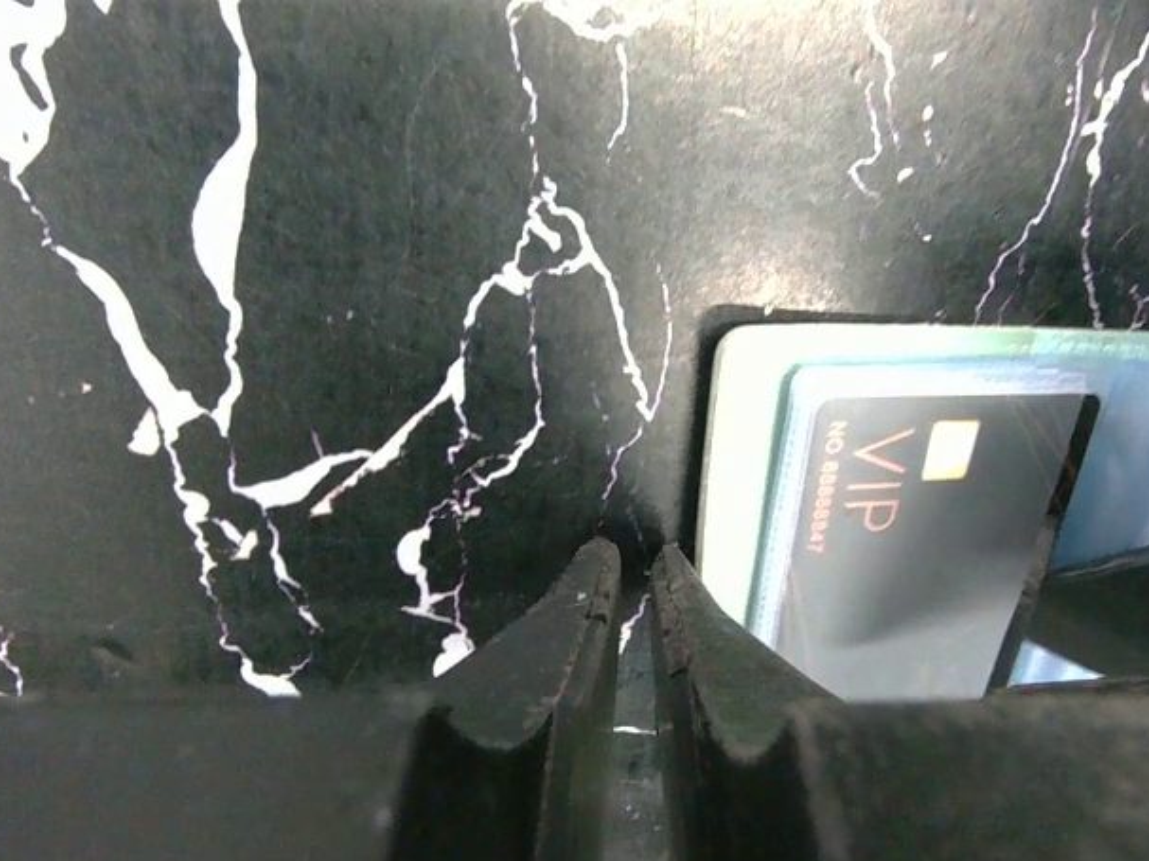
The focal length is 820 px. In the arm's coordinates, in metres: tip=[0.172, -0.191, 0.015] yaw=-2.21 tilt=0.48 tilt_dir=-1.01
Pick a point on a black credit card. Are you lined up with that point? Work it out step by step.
Black credit card: pixel (939, 474)
Going straight down, the gripper lands at: (629, 555)
Error right in the picture ≈ 0.053 m
Error up in the picture ≈ 0.018 m
Picture right, in the arm's axes = (cos(yaw), sin(yaw)) = (cos(-2.21), sin(-2.21)) = (-0.597, -0.803)
Picture up, in the arm's axes = (-sin(yaw), cos(yaw)) = (0.803, -0.597)
Move = error right × picture right + error up × picture up = 0.053 × (-0.597, -0.803) + 0.018 × (0.803, -0.597) = (-0.017, -0.053) m
Target = tip + move = (0.172, -0.191) + (-0.017, -0.053) = (0.155, -0.244) m
Length of the move = √((-0.017)² + (-0.053)²) = 0.056 m
Lined up (within 0.02 m)? 0.056 ≥ 0.02, so no
